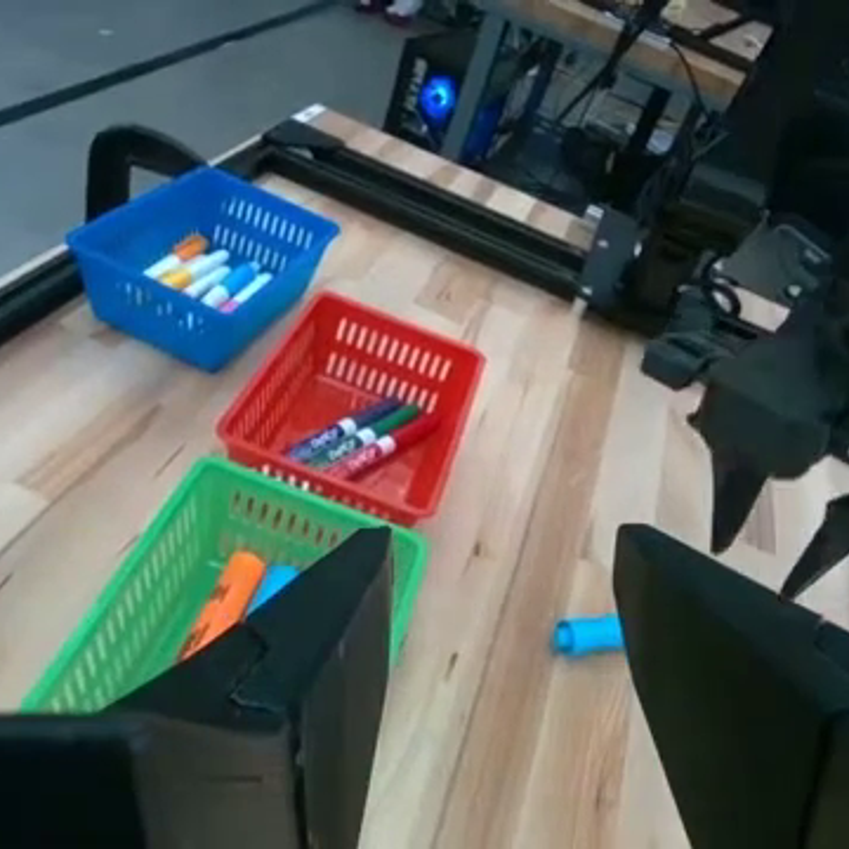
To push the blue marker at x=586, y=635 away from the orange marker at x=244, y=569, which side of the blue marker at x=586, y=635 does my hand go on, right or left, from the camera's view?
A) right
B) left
B) left
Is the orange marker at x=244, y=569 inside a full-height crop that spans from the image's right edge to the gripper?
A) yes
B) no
B) no
